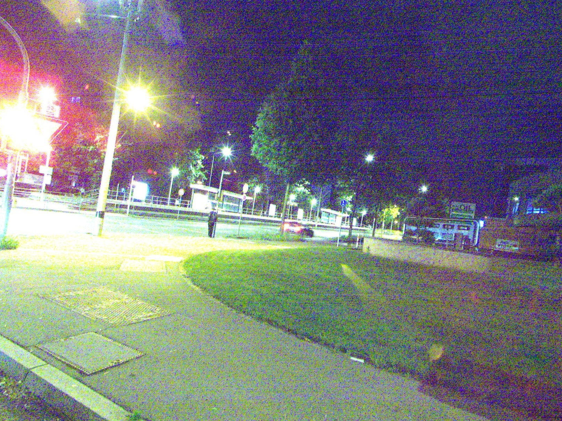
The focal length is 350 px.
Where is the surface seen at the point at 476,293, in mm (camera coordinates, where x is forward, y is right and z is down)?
(5796, 3249, 1331)

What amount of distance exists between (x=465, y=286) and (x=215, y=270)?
193 inches

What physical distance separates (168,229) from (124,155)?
3032 centimetres

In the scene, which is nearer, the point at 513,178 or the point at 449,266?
the point at 449,266

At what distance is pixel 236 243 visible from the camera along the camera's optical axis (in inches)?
673

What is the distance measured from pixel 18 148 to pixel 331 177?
19950 mm

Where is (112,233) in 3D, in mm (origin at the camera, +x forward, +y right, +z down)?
(15180, -7452, 998)

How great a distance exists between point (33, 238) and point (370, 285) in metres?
10.7

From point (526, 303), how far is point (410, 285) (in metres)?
1.73

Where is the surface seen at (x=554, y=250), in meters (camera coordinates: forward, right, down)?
(10.42, 8.15, 1.15)

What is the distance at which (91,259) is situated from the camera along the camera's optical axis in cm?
805

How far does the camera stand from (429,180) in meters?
58.8

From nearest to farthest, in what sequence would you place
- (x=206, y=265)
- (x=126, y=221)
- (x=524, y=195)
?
(x=206, y=265)
(x=126, y=221)
(x=524, y=195)

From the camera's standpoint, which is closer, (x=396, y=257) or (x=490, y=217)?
(x=396, y=257)

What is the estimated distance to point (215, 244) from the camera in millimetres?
14893

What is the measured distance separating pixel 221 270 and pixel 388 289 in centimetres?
348

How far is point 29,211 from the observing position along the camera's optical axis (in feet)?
66.3

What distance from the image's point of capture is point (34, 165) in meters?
44.8

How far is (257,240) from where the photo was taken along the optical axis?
70.0 ft

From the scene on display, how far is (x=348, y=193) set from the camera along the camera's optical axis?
1493 inches

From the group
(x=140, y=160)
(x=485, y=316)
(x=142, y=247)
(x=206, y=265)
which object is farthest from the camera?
(x=140, y=160)

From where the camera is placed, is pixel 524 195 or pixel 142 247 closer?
pixel 142 247

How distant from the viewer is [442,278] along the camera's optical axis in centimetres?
638
